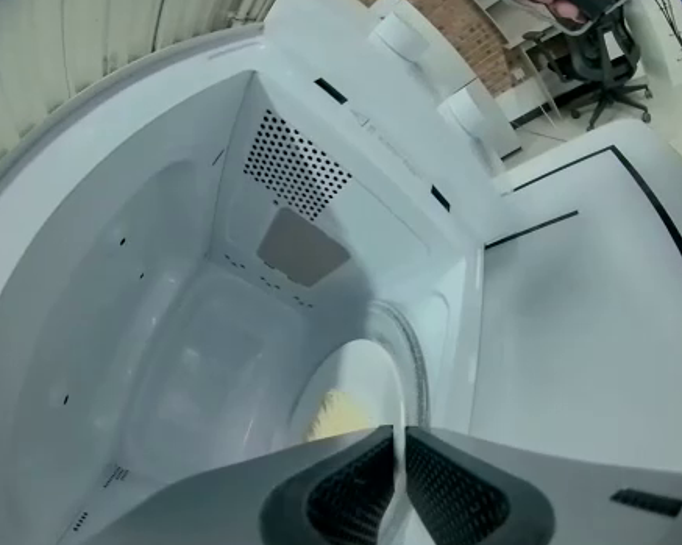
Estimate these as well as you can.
### Tell me if point column 451, row 146 is nearer to the camera than 7cm.
no

### In this photo, does point column 554, row 164 lie less than 10cm from the point the shot was taken from?
no

### what is distance of point column 189, row 408 to the camera
(in centimeters)
Point column 189, row 408 appears at a camera distance of 23.5cm.

### Quick one: depth of point column 506, row 425? (in centimeters)
The scene depth at point column 506, row 425 is 10.0cm.

### In this photo, does point column 266, row 231 lie less than 9cm from the point the shot was taken from?
no

### For point column 250, row 447 and point column 220, row 200, whose distance to the camera is larger?
In terms of distance to the camera, between point column 250, row 447 and point column 220, row 200 the larger belongs to point column 250, row 447.

### Estimate the true distance between point column 220, row 200 and point column 189, row 408. (in centimeters)
From point column 220, row 200 to point column 189, row 408 it is 22.8cm.

